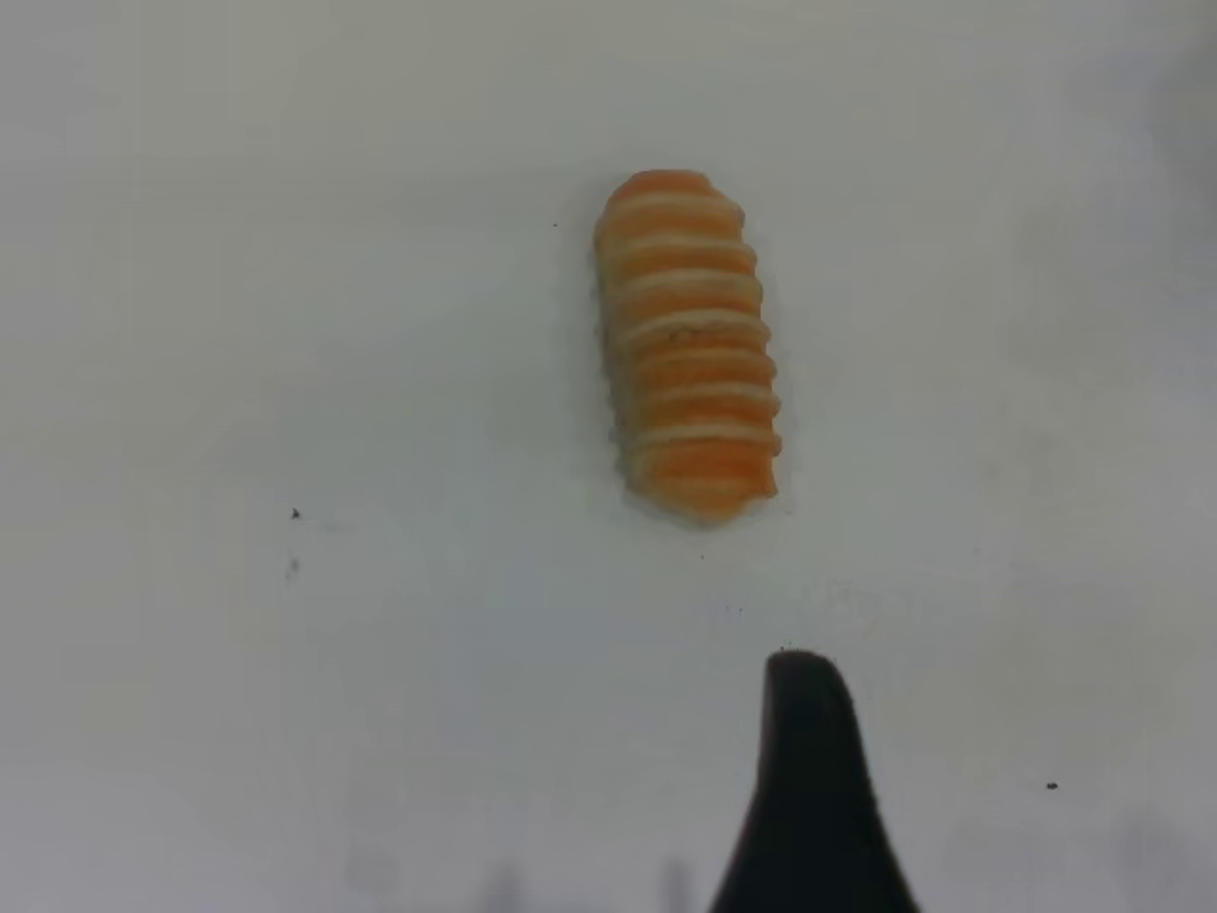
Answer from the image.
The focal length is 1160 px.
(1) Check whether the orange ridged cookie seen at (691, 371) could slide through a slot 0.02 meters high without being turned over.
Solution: No
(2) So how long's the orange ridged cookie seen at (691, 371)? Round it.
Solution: 0.15 meters
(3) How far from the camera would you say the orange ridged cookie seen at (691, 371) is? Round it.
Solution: 0.43 meters
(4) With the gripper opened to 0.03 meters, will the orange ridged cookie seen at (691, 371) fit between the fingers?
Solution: No
